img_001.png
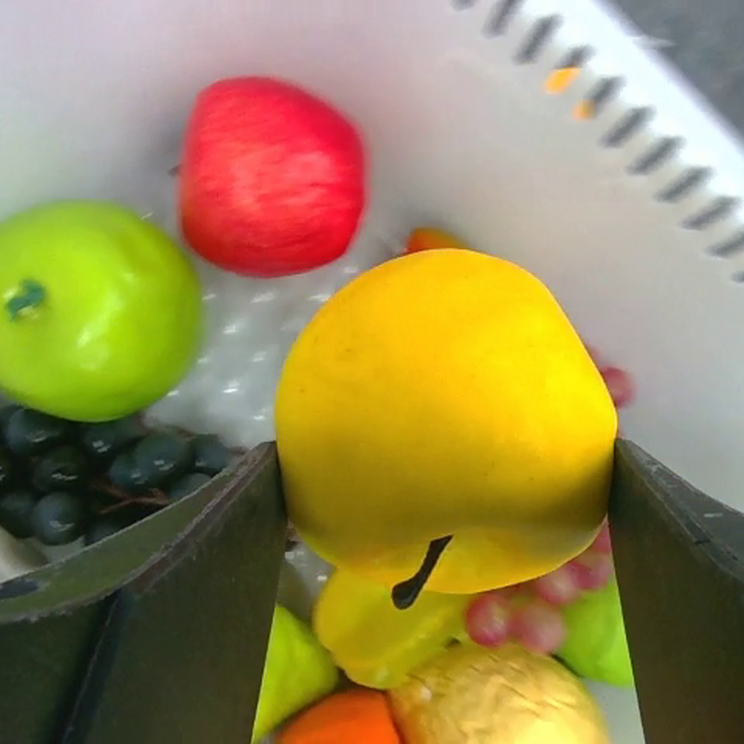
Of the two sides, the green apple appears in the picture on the left.
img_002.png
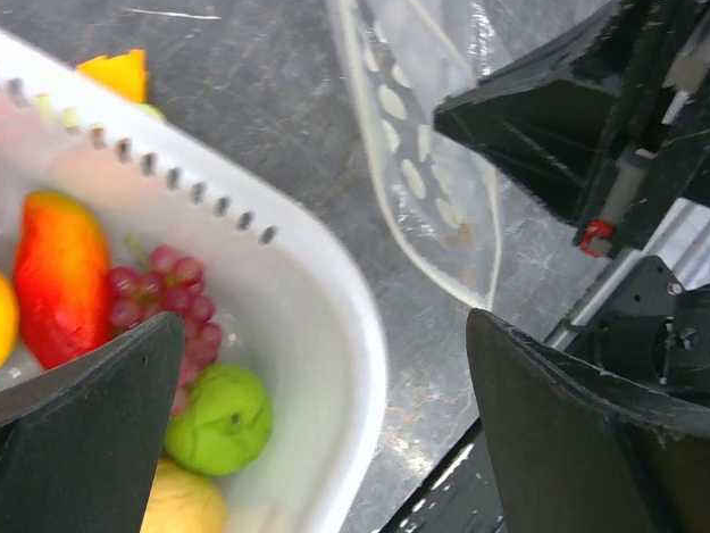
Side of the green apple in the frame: left.
